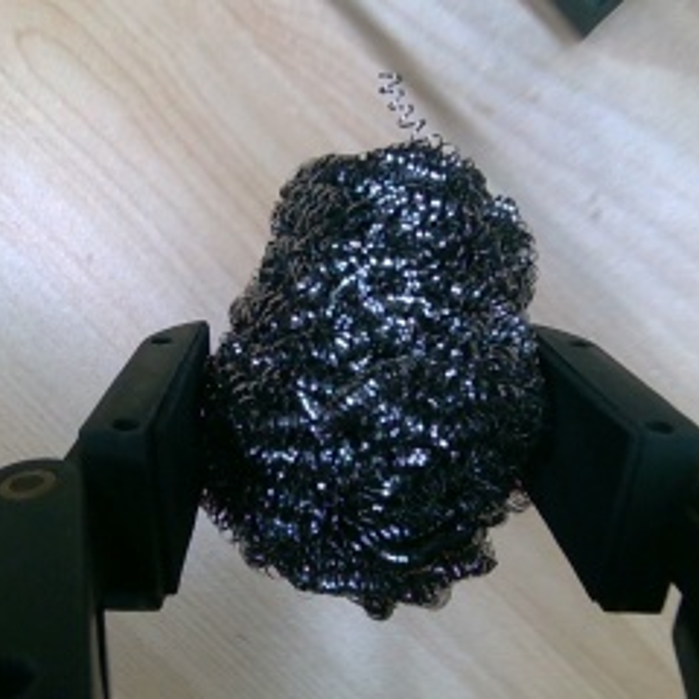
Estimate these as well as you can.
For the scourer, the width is 46 mm.
